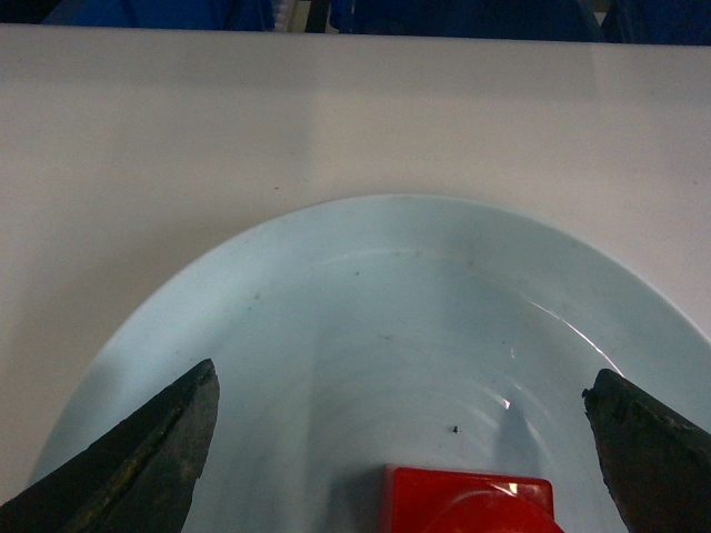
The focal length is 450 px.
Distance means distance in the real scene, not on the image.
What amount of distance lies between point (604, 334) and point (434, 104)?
0.348 ft

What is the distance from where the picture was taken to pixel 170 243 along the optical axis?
15.0 centimetres

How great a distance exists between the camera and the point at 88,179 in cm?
16.2

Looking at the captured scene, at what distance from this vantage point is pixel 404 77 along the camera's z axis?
0.18 meters

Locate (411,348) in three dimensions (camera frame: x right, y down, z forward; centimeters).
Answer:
(1.5, 2.2, 13.3)

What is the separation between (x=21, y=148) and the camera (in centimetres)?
16.8

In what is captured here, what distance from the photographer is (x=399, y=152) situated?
0.546ft

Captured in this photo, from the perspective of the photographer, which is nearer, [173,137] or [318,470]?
[318,470]

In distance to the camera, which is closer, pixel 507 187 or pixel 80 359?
pixel 80 359

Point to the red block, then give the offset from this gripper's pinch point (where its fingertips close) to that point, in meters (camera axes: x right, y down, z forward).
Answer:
(472, 503), offset (0.014, 0.026, -0.007)

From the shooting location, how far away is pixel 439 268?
14.3cm

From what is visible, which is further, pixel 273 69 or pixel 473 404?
pixel 273 69

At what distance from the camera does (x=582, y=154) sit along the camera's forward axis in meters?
0.17

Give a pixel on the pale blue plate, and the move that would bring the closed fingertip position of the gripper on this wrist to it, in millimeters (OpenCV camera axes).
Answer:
(334, 322), offset (-17, -8, 34)

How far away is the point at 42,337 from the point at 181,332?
4.7 centimetres

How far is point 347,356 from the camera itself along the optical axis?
13.2 centimetres

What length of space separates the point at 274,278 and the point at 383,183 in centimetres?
5.3

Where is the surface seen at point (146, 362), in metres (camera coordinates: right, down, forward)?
(-0.060, 0.025, 0.125)

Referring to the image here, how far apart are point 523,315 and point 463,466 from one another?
0.05m
